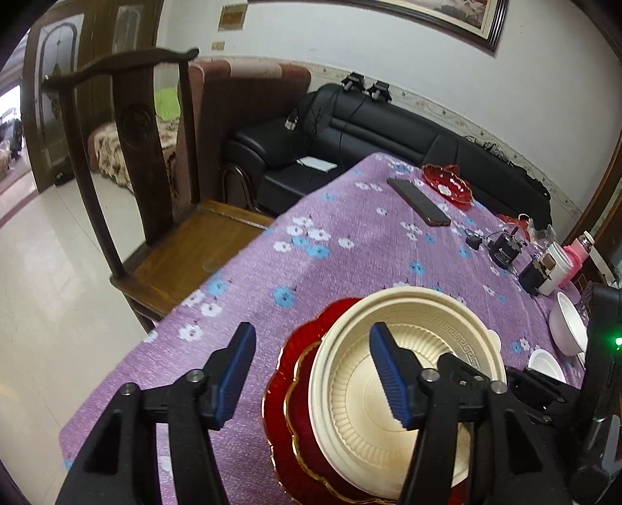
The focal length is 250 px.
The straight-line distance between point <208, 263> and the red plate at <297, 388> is fifty-two centimetres.
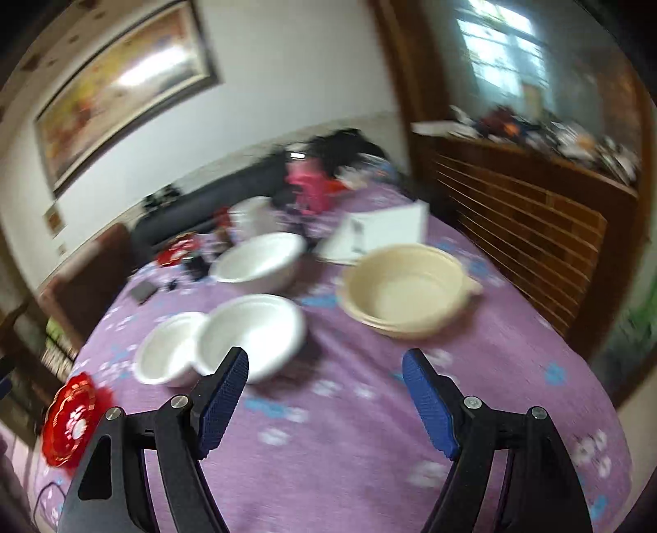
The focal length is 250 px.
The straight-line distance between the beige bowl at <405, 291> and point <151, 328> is forty-seven centimetres.
